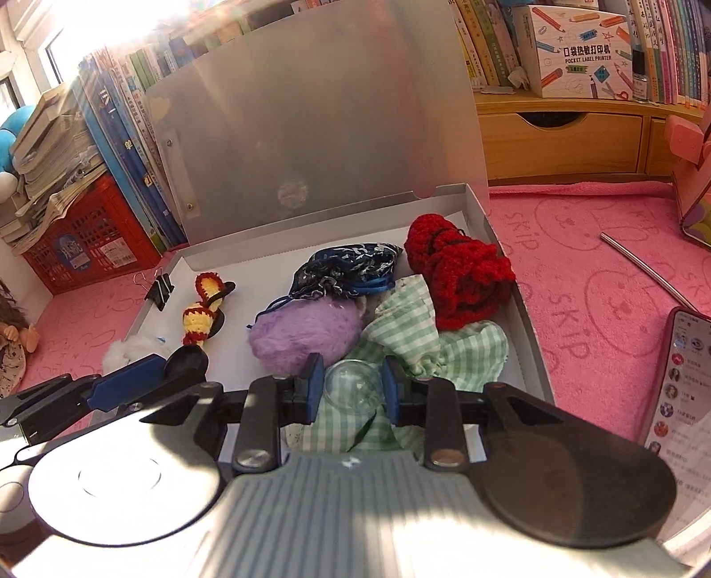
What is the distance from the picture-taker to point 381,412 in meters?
0.143

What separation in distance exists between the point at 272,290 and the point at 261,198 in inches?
3.97

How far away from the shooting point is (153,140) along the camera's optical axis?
0.307 m

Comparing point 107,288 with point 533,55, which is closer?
point 533,55

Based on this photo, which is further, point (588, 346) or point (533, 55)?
point (533, 55)

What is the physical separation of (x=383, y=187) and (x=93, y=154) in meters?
0.348

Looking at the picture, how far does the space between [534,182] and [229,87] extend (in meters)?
0.317

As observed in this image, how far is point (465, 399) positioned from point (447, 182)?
230 mm

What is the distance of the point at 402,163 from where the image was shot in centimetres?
27.8

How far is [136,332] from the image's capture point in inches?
9.76

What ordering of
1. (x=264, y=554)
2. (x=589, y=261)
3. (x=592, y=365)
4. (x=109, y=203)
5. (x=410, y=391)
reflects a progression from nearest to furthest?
(x=264, y=554)
(x=410, y=391)
(x=592, y=365)
(x=589, y=261)
(x=109, y=203)

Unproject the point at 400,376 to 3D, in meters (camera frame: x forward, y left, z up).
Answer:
(0.108, -0.016, -0.031)

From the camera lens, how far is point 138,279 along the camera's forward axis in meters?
0.379

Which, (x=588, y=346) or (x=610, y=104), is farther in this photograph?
(x=610, y=104)

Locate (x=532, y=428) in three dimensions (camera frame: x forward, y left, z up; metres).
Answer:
(0.061, -0.040, -0.033)

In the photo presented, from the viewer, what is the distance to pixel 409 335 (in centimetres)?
15.5

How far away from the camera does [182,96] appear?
0.265 m

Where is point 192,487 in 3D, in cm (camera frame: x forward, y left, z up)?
(4.5, 2.8, -3.6)

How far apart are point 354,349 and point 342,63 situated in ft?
0.767

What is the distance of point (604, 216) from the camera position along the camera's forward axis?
0.772 feet

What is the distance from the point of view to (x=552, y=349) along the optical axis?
0.173 metres

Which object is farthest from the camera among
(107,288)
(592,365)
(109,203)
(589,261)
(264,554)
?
(107,288)
